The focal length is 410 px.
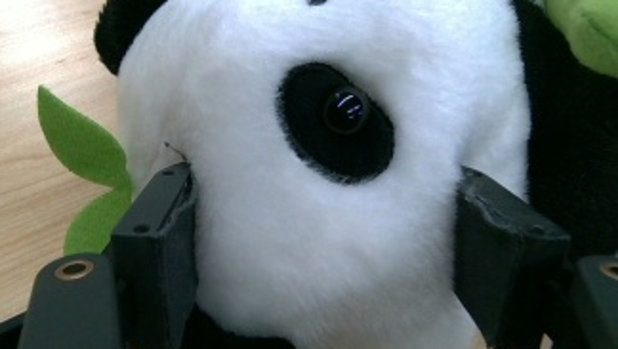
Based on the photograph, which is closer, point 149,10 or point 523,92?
point 523,92

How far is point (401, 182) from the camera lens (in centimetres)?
8.0

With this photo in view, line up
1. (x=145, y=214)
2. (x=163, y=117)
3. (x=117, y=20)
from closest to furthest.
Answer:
(x=145, y=214), (x=163, y=117), (x=117, y=20)

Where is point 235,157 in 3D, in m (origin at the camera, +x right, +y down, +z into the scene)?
(-0.015, -0.003, 0.081)

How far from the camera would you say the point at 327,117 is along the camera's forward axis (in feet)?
0.264

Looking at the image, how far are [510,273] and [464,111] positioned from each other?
0.104 ft

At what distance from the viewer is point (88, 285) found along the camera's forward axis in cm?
5.9

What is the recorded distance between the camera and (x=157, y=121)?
0.318 feet

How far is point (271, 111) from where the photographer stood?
8.0cm

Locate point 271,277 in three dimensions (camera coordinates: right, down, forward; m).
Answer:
(-0.007, 0.020, 0.079)

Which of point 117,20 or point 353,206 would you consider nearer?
point 353,206

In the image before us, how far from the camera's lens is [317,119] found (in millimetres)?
81

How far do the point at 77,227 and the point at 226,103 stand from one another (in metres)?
0.091

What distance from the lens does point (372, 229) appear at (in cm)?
7.8

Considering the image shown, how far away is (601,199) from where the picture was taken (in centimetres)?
9.6

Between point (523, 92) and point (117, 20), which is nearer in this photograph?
point (523, 92)

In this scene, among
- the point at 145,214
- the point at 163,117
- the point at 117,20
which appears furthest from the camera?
the point at 117,20

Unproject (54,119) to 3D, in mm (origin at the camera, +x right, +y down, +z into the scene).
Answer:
(-77, -17, 119)

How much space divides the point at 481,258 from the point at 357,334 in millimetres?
28

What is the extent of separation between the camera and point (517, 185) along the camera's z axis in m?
0.099

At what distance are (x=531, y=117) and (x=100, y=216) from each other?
0.425 feet

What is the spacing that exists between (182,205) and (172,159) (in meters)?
0.021

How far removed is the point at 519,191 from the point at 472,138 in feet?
0.079
